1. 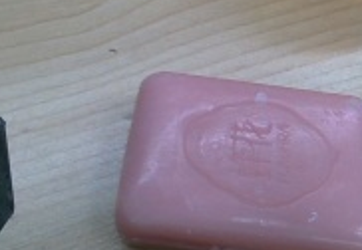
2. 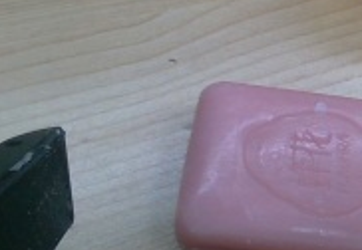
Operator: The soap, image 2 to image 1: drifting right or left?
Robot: left
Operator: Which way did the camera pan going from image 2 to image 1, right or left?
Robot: right
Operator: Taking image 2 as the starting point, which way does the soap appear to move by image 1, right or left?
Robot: left
